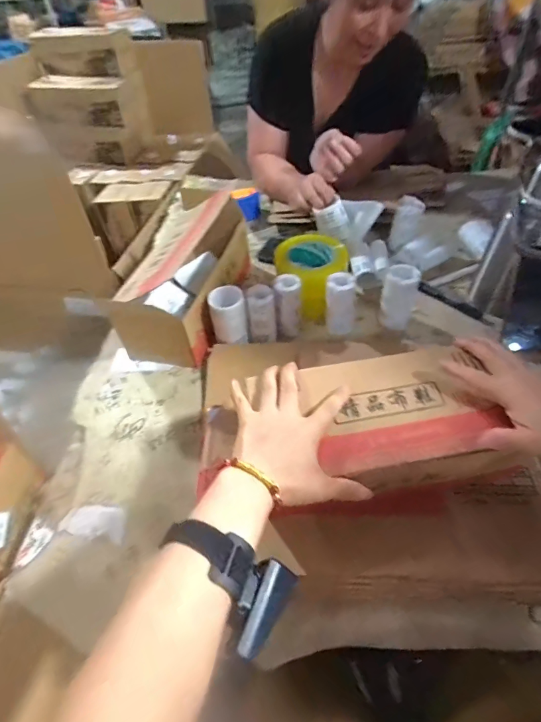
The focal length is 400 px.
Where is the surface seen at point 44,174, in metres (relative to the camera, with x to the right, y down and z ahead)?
(-0.569, -0.468, 0.997)

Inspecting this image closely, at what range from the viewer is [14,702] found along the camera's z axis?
43.3 centimetres

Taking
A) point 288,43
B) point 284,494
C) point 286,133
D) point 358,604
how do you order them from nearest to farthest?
1. point 284,494
2. point 358,604
3. point 288,43
4. point 286,133

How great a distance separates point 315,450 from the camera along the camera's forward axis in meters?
0.380

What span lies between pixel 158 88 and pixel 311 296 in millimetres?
1465

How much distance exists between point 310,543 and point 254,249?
646mm

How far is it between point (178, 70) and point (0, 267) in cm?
111.4

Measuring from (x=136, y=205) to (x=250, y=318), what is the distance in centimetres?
85.2

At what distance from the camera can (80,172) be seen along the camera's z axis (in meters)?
1.446

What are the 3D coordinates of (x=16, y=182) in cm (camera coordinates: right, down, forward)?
(-63.0, -44.2, 98.4)

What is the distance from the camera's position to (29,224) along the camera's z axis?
1039 mm

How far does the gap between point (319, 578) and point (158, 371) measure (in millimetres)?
394

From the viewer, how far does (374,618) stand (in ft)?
1.440

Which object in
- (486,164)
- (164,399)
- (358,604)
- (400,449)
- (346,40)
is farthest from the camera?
(486,164)

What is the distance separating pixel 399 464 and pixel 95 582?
373 mm

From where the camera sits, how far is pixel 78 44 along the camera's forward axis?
1397mm

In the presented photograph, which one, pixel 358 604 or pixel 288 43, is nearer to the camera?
pixel 358 604

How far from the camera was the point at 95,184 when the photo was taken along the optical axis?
141.5cm

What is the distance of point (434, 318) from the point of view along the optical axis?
2.338 feet

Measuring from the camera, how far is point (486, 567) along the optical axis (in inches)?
16.91

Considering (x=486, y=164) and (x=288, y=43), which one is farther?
(x=486, y=164)

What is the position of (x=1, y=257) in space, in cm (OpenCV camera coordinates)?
(-71.5, -27.6, 105.3)
